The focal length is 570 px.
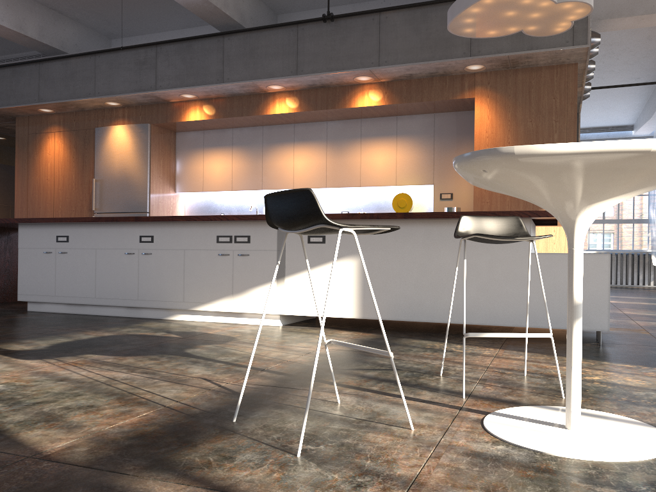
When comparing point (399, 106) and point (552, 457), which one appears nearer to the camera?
point (552, 457)

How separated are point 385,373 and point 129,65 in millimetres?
6283

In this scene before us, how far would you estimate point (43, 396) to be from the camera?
2.39 m

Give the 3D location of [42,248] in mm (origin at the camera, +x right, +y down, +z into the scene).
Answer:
(-3167, -104, 5804)

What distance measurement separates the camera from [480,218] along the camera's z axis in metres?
2.88

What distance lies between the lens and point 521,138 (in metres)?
6.23

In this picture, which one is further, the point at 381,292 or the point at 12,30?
the point at 12,30

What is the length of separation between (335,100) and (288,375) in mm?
4837

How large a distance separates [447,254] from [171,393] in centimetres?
253

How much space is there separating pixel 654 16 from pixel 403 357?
5.37 metres

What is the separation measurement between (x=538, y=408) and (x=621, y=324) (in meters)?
3.66

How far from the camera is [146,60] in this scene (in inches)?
290

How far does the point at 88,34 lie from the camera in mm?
8433

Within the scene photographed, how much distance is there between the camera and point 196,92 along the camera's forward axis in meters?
7.33

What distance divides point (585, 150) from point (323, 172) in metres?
6.15

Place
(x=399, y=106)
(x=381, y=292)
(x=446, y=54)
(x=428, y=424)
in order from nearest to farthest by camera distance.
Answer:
1. (x=428, y=424)
2. (x=381, y=292)
3. (x=446, y=54)
4. (x=399, y=106)

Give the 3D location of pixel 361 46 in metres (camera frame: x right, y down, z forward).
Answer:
(0.10, -2.37, 6.36)

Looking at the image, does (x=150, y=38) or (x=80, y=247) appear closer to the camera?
(x=80, y=247)

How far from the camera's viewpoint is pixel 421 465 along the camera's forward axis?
5.43 ft

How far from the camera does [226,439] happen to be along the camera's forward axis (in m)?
1.87

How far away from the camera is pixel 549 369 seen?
3.15m

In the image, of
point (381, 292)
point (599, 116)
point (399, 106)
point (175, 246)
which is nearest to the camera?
point (381, 292)

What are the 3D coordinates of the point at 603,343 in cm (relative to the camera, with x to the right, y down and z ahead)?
(186, 63, 419)
